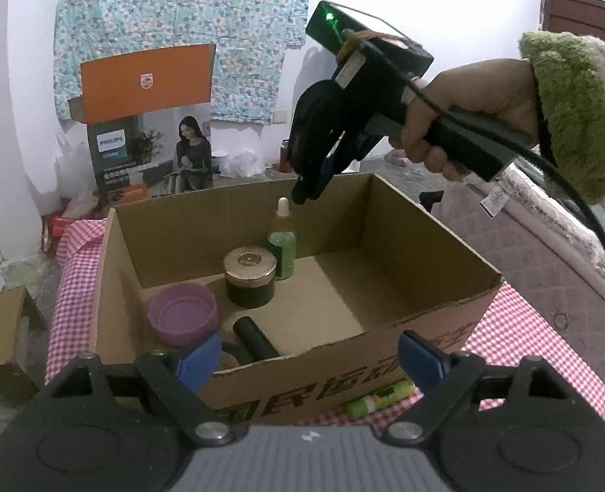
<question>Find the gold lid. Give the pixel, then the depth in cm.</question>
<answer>(249, 277), 33 centimetres</answer>
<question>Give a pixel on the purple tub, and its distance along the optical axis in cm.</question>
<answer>(182, 313), 32 centimetres</answer>
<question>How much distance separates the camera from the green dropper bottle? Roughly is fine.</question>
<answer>37 centimetres.</answer>
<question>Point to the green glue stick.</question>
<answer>(379, 396)</answer>
